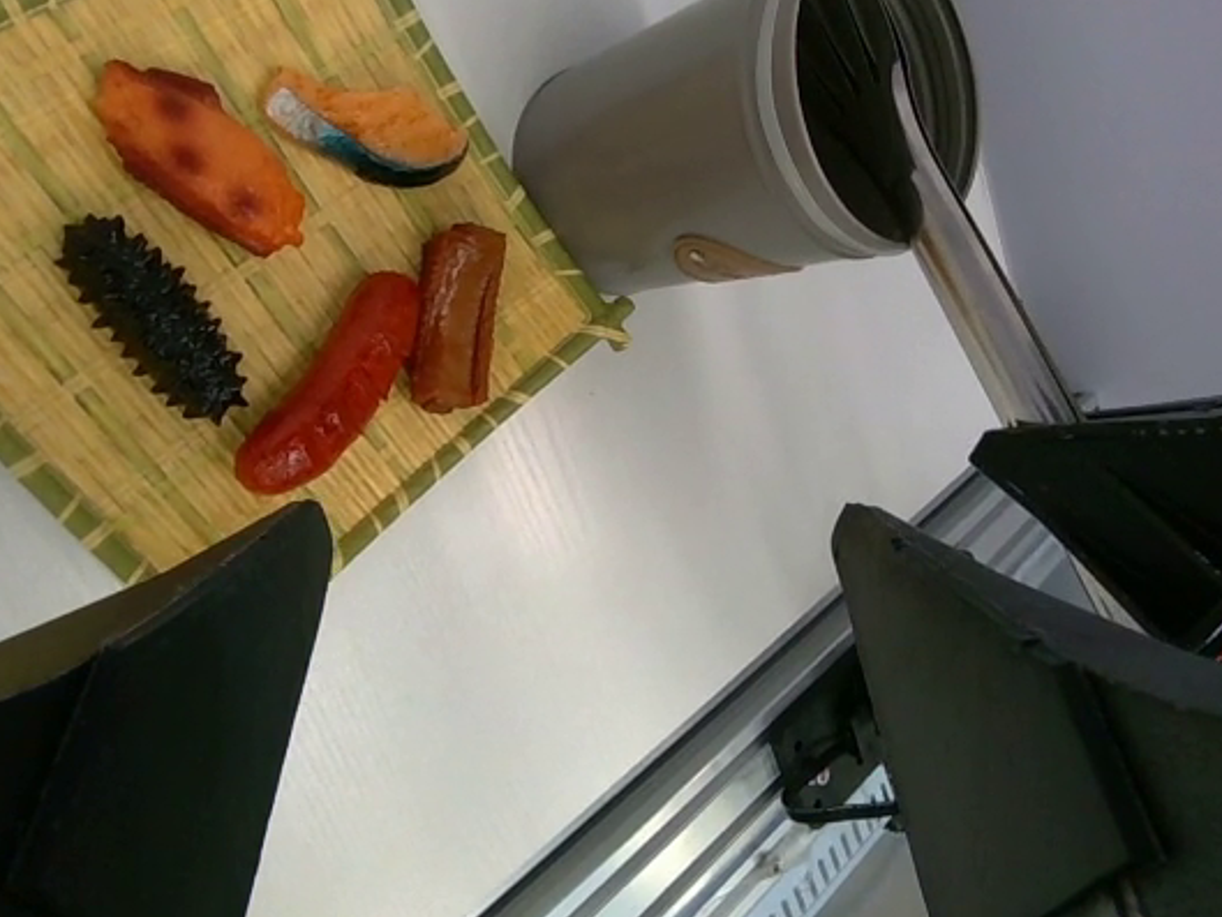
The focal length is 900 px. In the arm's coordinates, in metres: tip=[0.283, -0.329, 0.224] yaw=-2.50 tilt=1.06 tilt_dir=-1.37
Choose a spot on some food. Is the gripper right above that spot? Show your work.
Food: at (172, 135)
Where the gripper would land: (250, 490)
Error right in the image ≈ -0.030 m
Error up in the image ≈ 0.112 m
Image right, in the arm's axes = (cos(yaw), sin(yaw)) = (cos(-2.50), sin(-2.50)) = (-0.801, -0.598)
Image up, in the arm's axes = (-sin(yaw), cos(yaw)) = (0.598, -0.801)
Move = error right · image right + error up · image up = -0.030 · (-0.801, -0.598) + 0.112 · (0.598, -0.801) = (0.091, -0.072) m
Goal = tip + move = (0.283, -0.329) + (0.091, -0.072) = (0.374, -0.401) m
Length of the move = √(0.091² + (-0.072)²) = 0.116 m
Lined up (within 0.02 m)? 0.116 ≥ 0.02, so no
